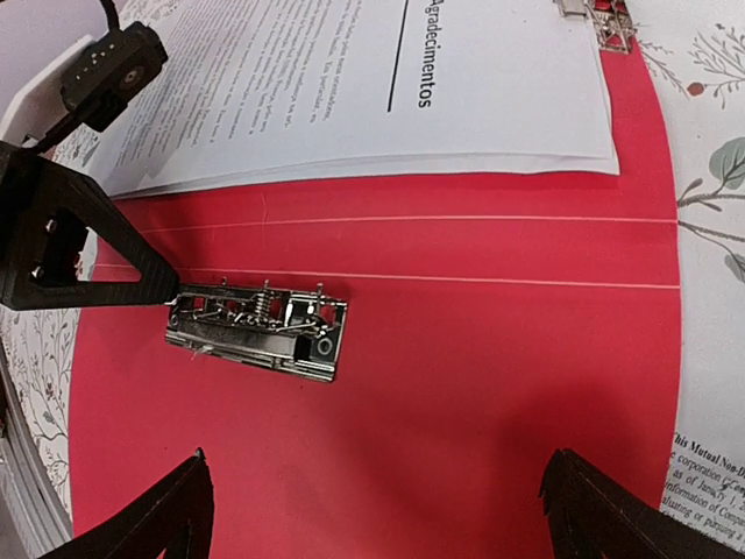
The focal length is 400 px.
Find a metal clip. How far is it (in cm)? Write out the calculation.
Location: (262, 332)
Opposite edges: (247, 364), (262, 287)
Apparent size = √((262 - 247)² + (364 - 287)²) = 78 px
Real size ≈ 3.0 cm
Distance = focal length · real size / apparent size = 400 · 3.0 / 78 = 15.4 cm
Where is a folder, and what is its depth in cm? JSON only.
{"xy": [466, 384], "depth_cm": 11.3}
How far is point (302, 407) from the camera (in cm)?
13.3
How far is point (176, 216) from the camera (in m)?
0.191
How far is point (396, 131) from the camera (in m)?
0.143
